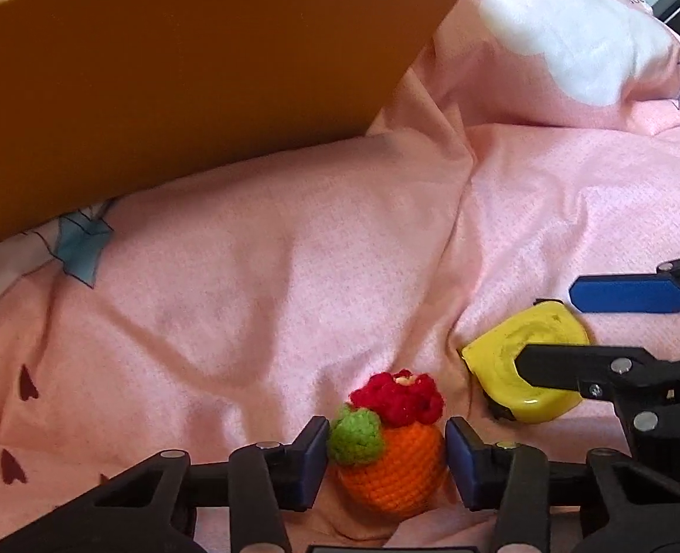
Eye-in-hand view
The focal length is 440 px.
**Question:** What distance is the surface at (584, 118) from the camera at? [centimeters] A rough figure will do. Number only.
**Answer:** 25

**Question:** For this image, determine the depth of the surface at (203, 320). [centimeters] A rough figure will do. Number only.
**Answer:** 17

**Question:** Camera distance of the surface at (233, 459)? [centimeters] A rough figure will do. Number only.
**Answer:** 9

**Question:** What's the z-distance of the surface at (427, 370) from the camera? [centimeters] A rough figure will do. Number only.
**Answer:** 18

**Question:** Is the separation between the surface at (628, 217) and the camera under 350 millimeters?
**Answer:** yes

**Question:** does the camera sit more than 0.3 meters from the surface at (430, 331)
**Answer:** no

